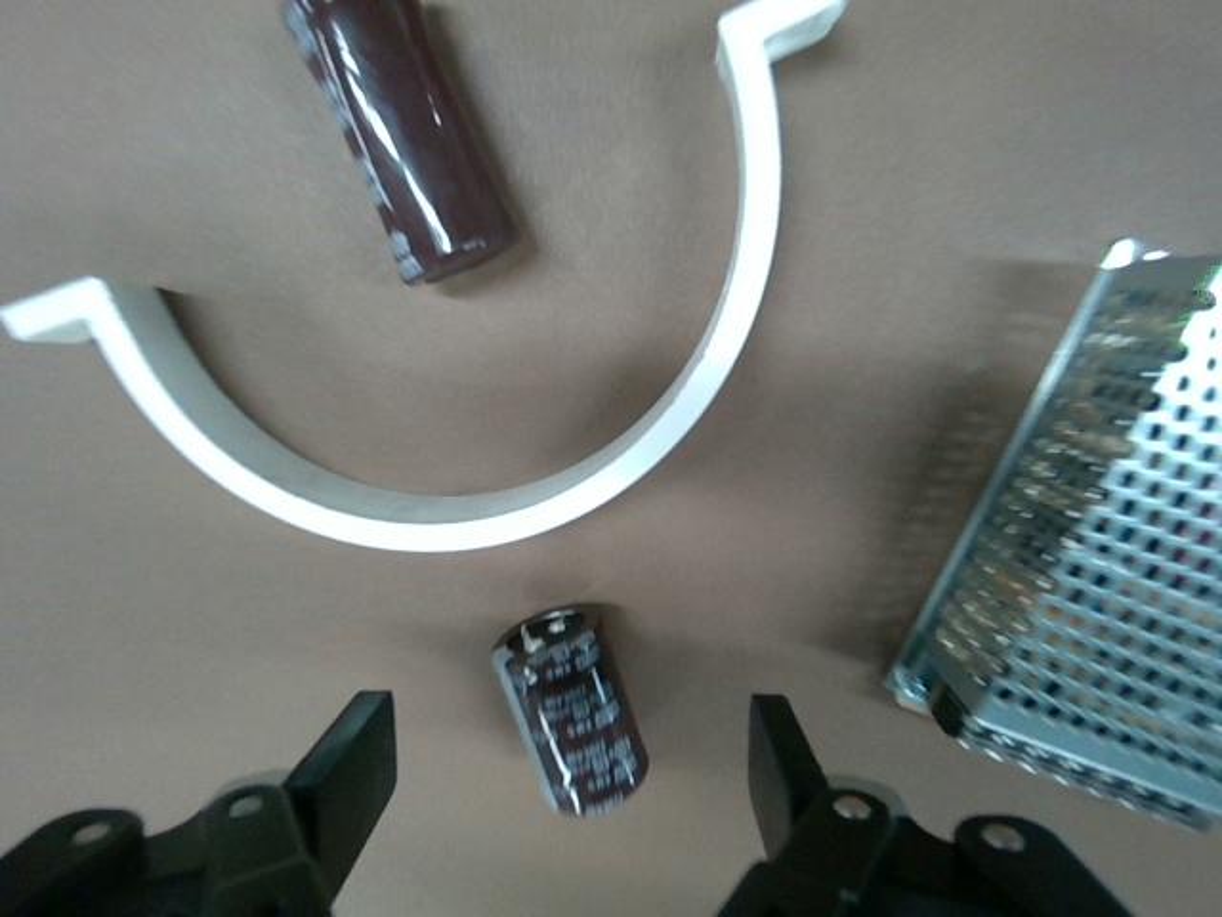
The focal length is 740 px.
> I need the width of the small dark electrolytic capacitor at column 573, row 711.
Approx. 2.8 cm.
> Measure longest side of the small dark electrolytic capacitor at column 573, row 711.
Approx. 5.3 cm.
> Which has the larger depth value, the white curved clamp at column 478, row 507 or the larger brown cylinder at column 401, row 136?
The white curved clamp.
